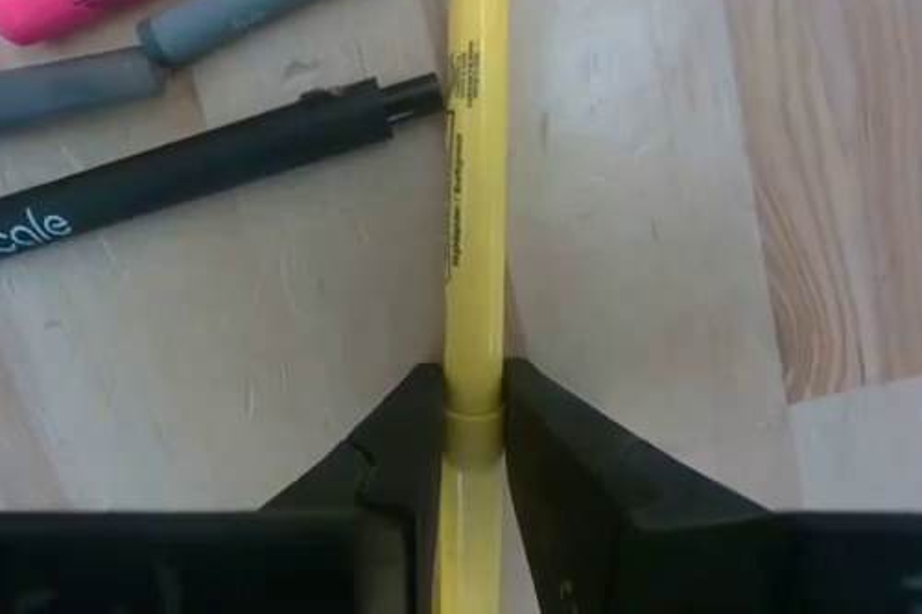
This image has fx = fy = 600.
Operator: Measuring x from the photo's centre, increasing to the left, is the black pen at (100, 200)'s horizontal error positive or negative?
Robot: Positive.
Operator: Suppose a coordinate system puts the grey pen at (47, 76) at a higher x than the thin yellow pen at (472, 170). Toward which image side, left or right, does x increase?
Robot: Left.
Operator: If the camera pans right, will the grey pen at (47, 76) drift toward the middle of the frame?
Robot: No.
Operator: If you removed whichever of the black pen at (100, 200) or the thin yellow pen at (472, 170) is further right in the image, which would remain?
Robot: The black pen.
